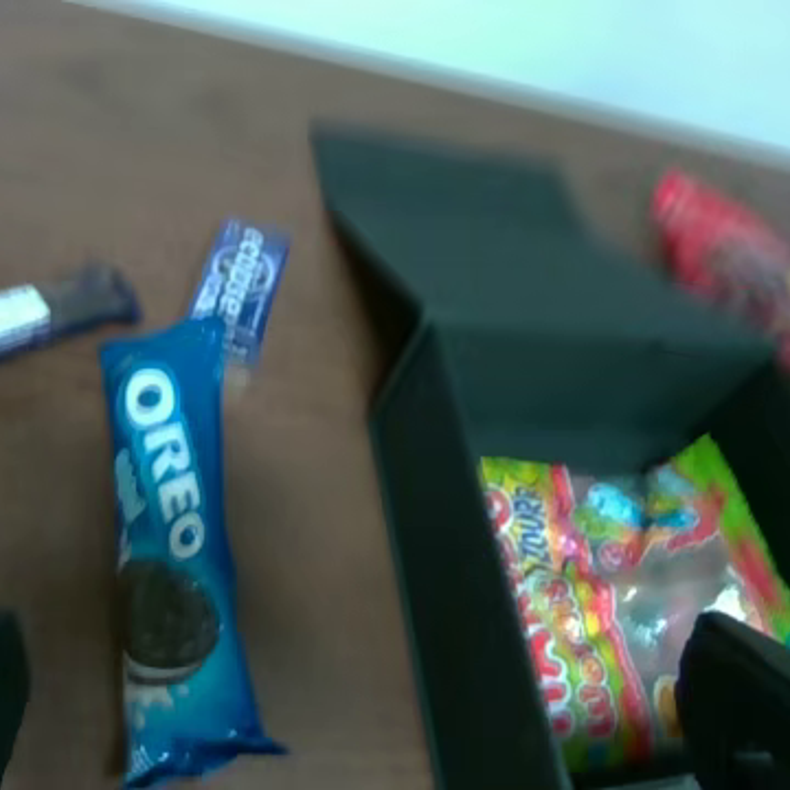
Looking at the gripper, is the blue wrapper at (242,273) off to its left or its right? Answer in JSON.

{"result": "left"}

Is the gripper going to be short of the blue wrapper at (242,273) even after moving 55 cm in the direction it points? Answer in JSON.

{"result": false}

